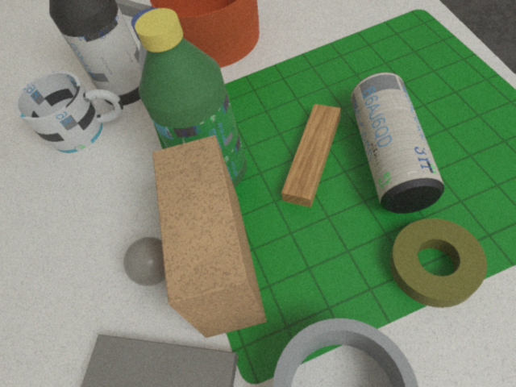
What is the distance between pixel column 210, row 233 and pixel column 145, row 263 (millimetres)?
91
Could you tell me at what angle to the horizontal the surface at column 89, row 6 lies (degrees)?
59
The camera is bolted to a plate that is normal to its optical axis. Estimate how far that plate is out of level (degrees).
33
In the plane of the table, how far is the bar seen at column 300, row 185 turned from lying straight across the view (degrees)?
70
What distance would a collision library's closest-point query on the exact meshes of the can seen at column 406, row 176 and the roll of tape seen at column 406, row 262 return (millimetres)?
15
